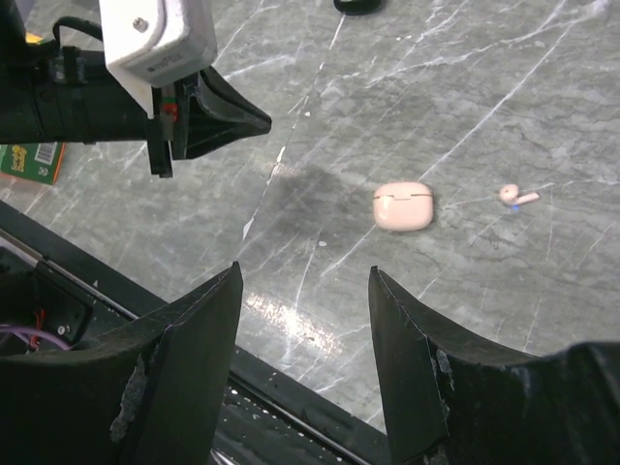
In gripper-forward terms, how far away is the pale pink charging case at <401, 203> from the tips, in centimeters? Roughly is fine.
16 centimeters

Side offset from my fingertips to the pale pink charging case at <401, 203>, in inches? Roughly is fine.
Right 3 inches

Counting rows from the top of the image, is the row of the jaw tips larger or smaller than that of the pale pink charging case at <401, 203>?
Larger

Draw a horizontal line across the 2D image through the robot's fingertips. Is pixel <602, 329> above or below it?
Below

